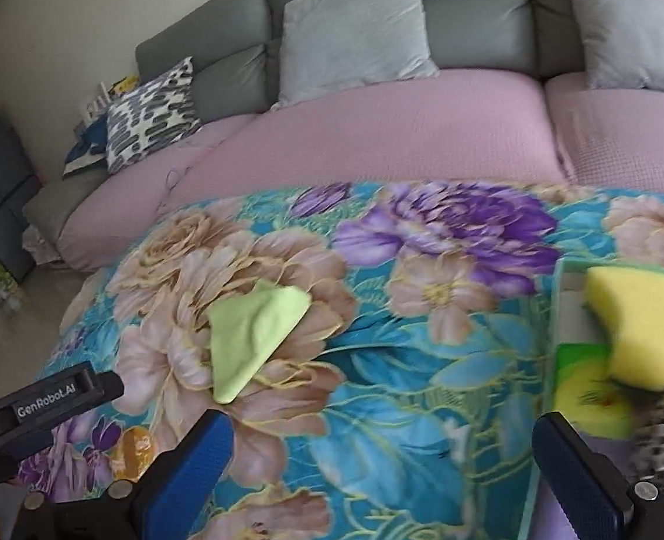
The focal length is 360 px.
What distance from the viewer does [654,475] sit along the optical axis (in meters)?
0.076

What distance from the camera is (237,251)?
1.272ft

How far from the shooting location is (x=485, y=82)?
1.990 ft

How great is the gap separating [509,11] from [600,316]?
0.854 meters

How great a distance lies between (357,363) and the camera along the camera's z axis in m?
0.237

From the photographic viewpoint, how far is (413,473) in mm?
170

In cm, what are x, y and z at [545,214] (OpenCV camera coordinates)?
(18.6, -5.4, 27.6)

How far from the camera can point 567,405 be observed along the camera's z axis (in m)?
0.142

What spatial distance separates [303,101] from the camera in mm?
785

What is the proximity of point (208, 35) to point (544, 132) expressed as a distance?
1.211 meters

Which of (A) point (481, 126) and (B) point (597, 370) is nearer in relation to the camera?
(B) point (597, 370)

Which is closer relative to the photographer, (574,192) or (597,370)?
(597,370)

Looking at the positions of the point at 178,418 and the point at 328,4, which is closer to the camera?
the point at 178,418

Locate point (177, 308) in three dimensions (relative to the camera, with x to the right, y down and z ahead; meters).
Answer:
(-0.163, 0.037, 0.354)

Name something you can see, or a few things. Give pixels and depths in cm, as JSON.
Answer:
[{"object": "yellow sponge", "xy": [660, 330], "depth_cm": 11.3}, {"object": "folded light-green cloth", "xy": [252, 342], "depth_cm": 26.3}, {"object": "green-rimmed box", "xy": [560, 279], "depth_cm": 20.1}]

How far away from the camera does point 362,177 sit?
0.436m

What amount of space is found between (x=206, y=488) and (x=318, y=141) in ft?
1.808

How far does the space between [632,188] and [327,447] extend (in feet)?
1.369
